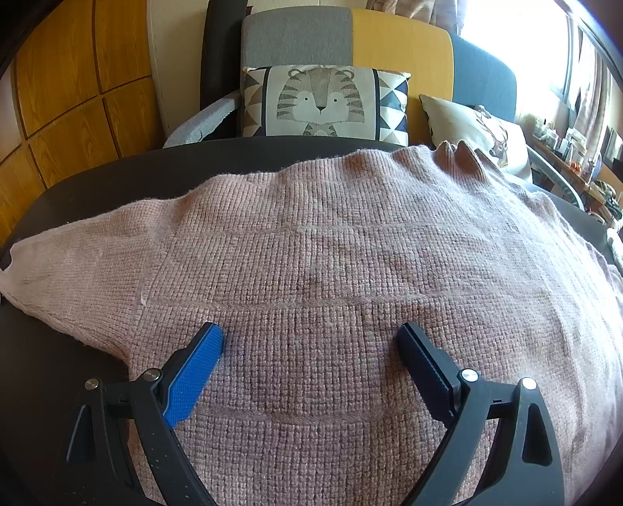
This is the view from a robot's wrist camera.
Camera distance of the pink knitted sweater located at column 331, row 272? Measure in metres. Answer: 0.135 m
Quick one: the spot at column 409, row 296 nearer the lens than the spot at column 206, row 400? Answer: no
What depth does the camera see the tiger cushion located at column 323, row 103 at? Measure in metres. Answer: 0.565 m
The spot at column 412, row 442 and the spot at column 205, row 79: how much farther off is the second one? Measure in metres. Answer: 0.570 m
